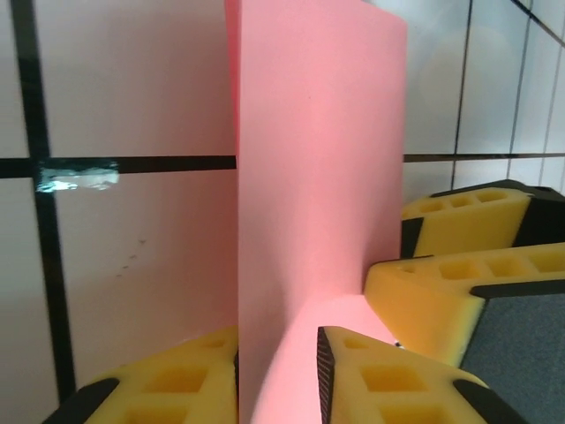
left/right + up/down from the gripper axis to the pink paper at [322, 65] 1.1 cm right, 6.6 cm up
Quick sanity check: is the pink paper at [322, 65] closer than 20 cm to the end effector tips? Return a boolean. true
